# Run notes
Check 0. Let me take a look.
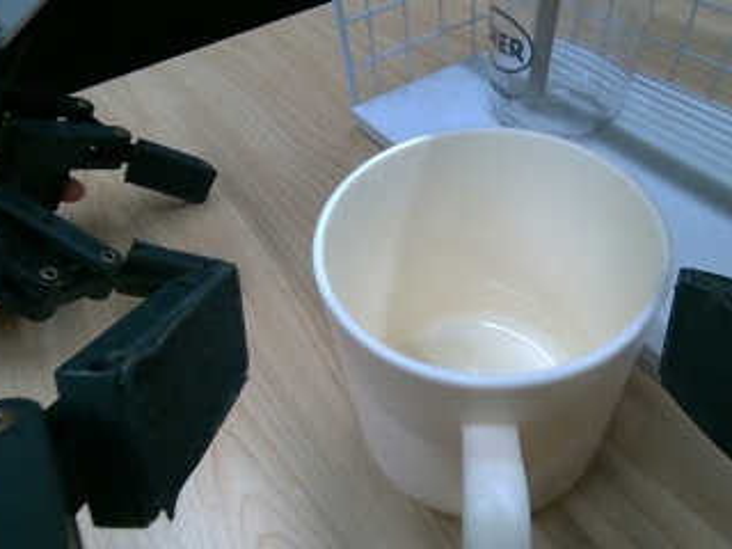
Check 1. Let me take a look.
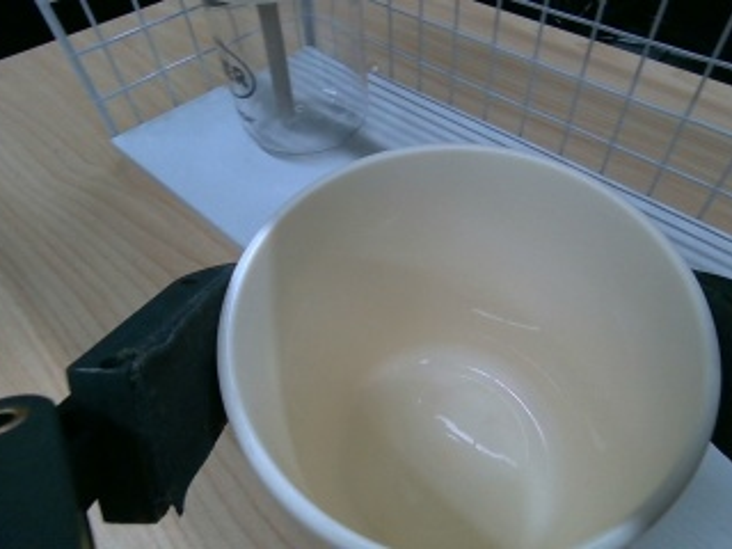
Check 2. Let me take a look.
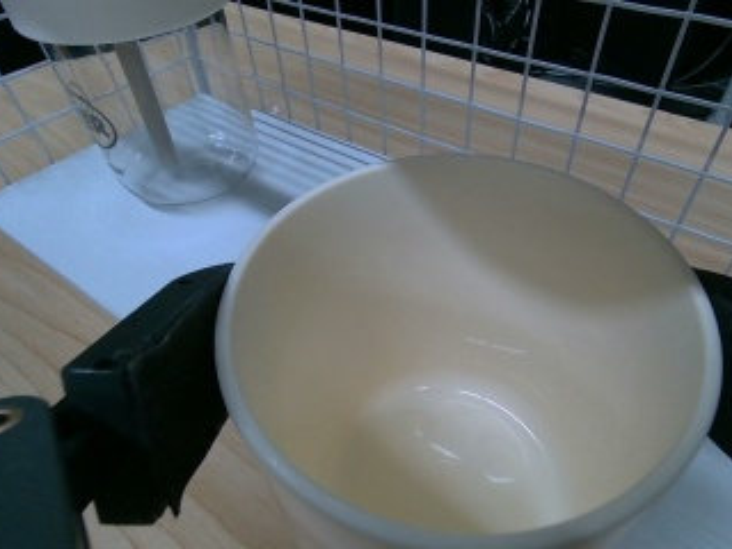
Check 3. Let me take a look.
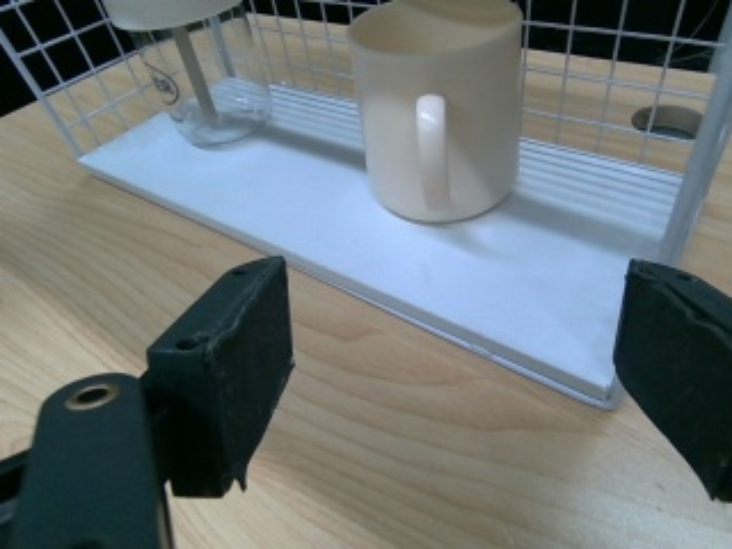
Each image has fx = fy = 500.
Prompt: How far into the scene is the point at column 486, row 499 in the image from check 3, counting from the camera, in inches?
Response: 7.1 in

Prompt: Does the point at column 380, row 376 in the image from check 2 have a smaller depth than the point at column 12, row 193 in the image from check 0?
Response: yep

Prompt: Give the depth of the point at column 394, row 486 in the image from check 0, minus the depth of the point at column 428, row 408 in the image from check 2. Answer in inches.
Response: 1.2 in

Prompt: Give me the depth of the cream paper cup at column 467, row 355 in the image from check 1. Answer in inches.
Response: 5.6 in

